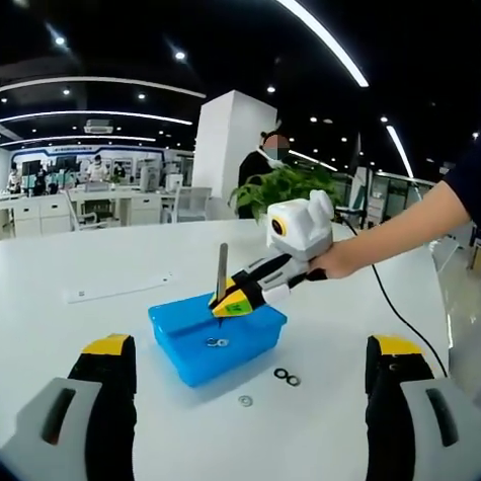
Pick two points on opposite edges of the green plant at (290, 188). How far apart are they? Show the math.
Actual span ~ 37.4 cm
Edge pixels: (230, 200), (333, 181)
Span in pixels = sqrt((333 - 230)**2 + (200 - 181)**2) = 105 px
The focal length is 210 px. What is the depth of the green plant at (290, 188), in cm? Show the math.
Depth = focal length * actual span / span in pixels = 210 * 37.4 / 105 = 74.8 cm
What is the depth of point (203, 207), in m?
2.719
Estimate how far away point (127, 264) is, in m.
0.506
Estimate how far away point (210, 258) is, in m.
0.635
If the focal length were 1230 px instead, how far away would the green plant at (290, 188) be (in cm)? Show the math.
Depth = focal length * actual span / span in pixels = 1230 * 37.4 / 105 = 438.1 cm
